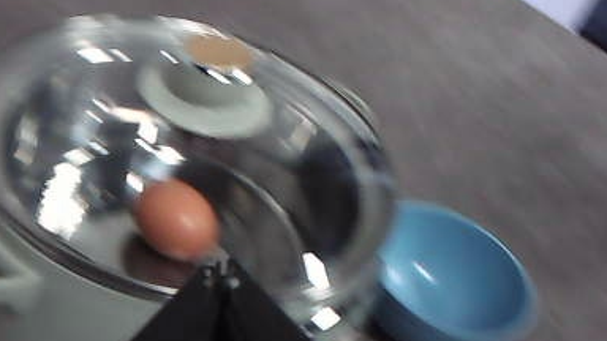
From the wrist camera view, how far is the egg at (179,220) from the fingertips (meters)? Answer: Distance is 0.302m.
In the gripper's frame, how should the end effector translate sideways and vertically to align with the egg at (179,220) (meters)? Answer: It's 0.025m to the left and 0.126m down.
